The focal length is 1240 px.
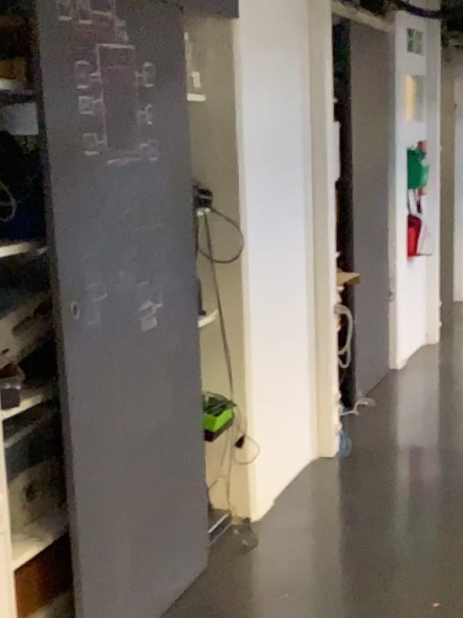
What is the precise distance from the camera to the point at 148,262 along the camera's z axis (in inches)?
150

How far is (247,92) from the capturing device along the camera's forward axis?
15.4ft

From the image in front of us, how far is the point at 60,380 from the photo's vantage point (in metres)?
3.26

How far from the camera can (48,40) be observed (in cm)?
311

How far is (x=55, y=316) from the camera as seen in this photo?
3.27m

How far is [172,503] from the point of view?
13.2 ft
